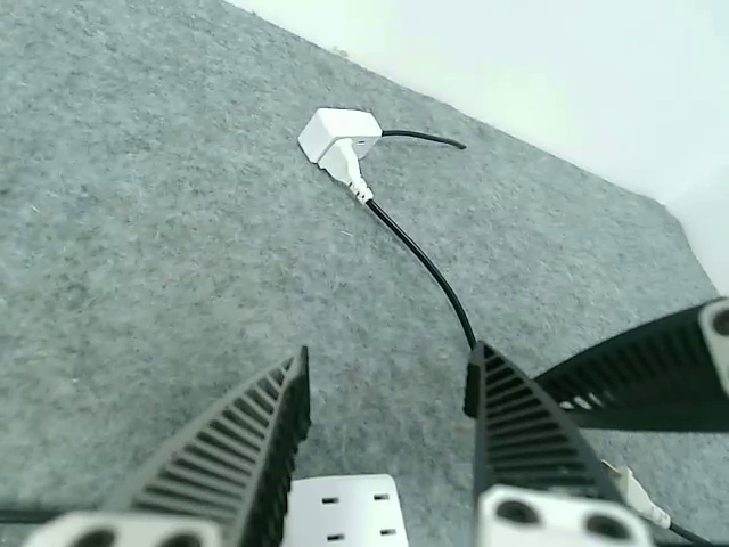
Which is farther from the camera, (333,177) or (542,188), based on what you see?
(542,188)

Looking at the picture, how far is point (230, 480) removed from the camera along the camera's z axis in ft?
0.273

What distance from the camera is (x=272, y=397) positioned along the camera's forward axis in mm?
106

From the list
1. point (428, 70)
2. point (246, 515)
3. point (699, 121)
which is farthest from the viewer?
point (699, 121)

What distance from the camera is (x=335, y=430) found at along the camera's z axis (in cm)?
21.9

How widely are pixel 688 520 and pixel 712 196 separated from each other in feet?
1.530

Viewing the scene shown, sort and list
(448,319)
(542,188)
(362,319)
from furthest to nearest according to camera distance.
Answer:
1. (542,188)
2. (448,319)
3. (362,319)

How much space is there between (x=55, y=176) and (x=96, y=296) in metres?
0.059

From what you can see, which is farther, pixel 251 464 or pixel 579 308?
pixel 579 308

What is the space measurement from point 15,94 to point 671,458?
0.434 metres

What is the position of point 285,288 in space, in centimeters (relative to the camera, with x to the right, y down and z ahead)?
(-3.7, 0.6, 24.8)

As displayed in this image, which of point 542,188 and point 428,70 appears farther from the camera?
point 542,188

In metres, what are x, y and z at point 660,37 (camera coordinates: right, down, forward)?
(0.272, -0.217, 0.467)

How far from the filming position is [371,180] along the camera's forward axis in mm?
340

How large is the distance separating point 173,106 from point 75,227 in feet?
0.332

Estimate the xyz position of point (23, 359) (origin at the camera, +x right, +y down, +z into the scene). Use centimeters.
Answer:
(-11.2, 2.8, 16.9)

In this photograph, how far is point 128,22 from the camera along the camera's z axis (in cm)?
29.5

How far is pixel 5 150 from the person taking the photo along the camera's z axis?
0.208 m

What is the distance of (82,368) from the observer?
0.178 metres

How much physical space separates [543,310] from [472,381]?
275 mm

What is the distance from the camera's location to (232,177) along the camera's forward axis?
10.66 inches

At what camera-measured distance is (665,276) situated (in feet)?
1.742

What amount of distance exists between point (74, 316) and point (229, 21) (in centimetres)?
25.4
